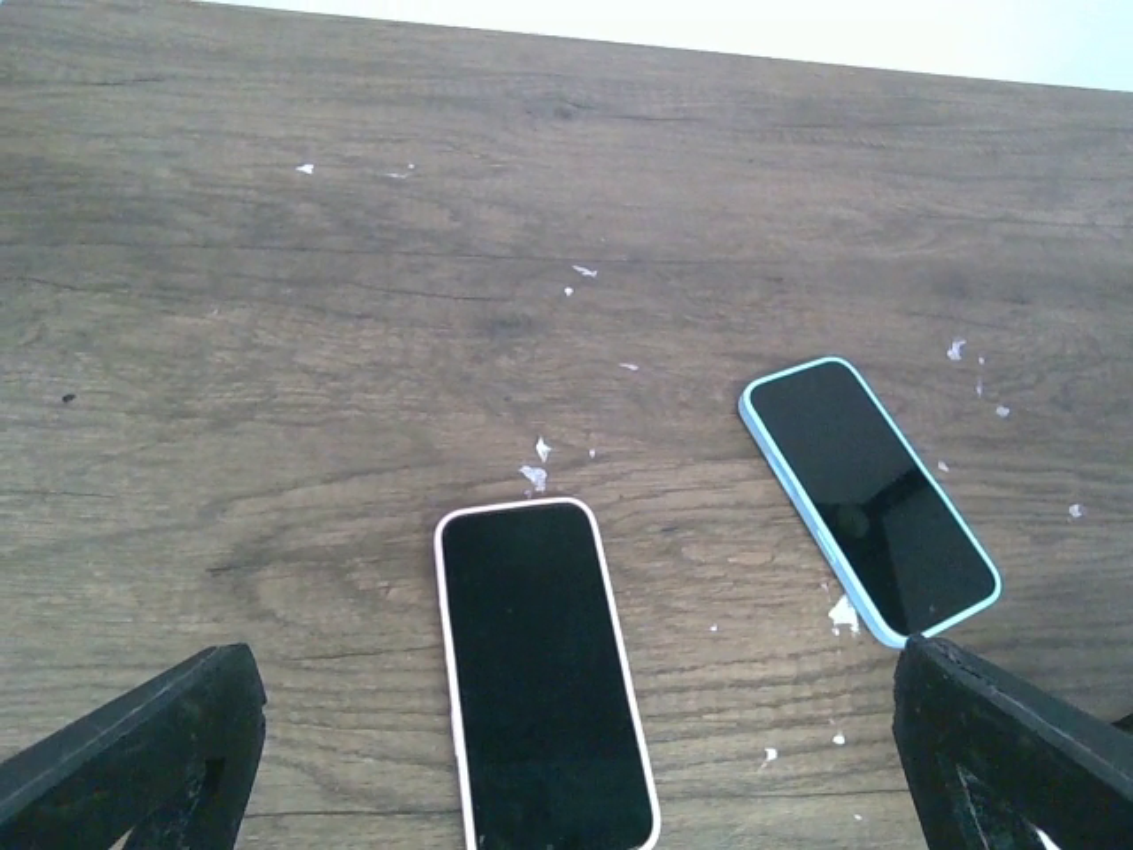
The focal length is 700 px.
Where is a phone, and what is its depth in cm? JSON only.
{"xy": [553, 760], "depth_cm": 27.5}
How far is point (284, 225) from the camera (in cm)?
40.3
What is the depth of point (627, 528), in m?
0.34
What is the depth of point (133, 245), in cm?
38.2
